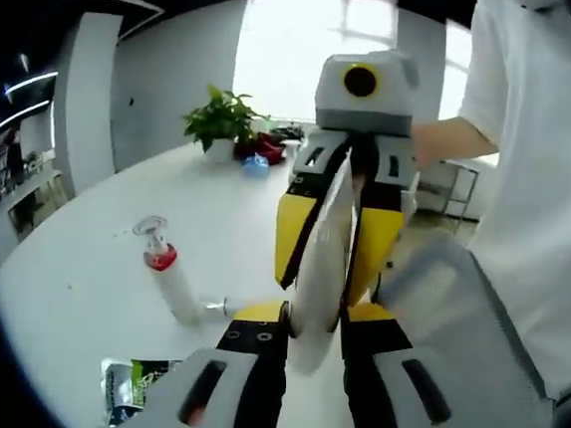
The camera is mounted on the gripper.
What's the z-distance of the surface at (x=296, y=45) from the camera? Answer in a sentence.
It's roughly 169.3 centimeters from the lens.
Judging by depth only, is the surface at (x=468, y=297) nearer to the viewer than the surface at (x=210, y=164)?
Yes.
What's the distance to the surface at (x=444, y=296) from the camera position? Answer in a sentence.
It's 20.0 centimeters away.
How far from the camera would you say the surface at (x=169, y=236) is? Answer in a sentence.
The depth is 44.7 centimeters.
Tell me whether the surface at (x=450, y=323) is closer to the camera than the surface at (x=325, y=181).
No.
Measure the straight-line distance from the surface at (x=444, y=296) to the surface at (x=450, y=323). Answer in a sentence.
That's roughly 4.1 centimeters.
Measure the surface at (x=296, y=45) to the surface at (x=210, y=164), straight line. Answer in a sentence.
It's about 176.0 centimeters.
